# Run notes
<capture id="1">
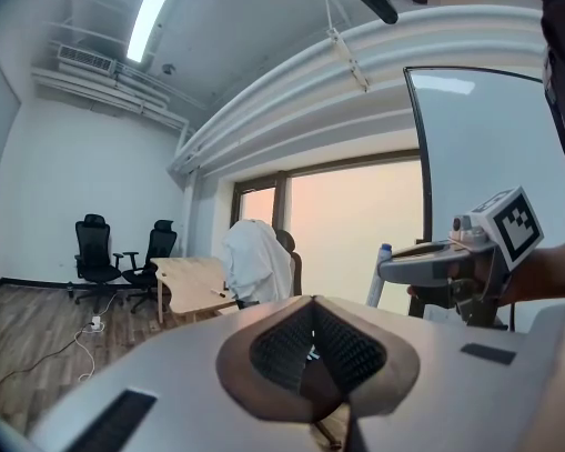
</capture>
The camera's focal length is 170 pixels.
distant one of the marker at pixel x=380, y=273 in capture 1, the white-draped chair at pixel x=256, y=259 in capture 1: white-draped chair
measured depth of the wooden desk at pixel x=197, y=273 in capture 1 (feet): 4.4
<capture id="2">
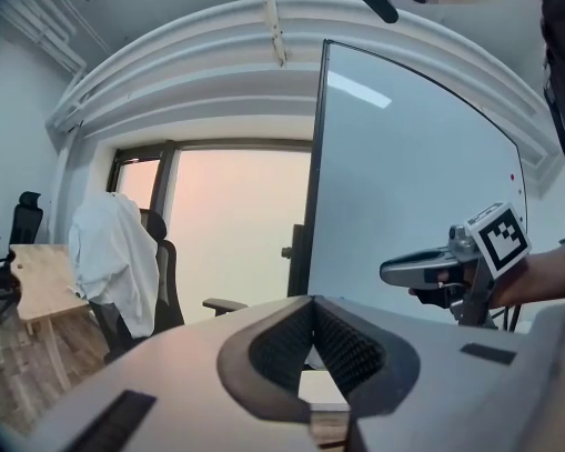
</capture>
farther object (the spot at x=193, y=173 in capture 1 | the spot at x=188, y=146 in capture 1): spot at x=193, y=173 in capture 1
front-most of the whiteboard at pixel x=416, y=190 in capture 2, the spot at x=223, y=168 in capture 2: whiteboard at pixel x=416, y=190 in capture 2
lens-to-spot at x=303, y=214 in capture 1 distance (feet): 5.2
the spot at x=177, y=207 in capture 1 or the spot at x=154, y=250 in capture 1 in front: spot at x=154, y=250 in capture 1
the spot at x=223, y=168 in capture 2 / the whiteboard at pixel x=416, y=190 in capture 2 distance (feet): 4.1
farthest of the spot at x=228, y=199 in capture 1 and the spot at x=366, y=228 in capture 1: spot at x=228, y=199 in capture 1
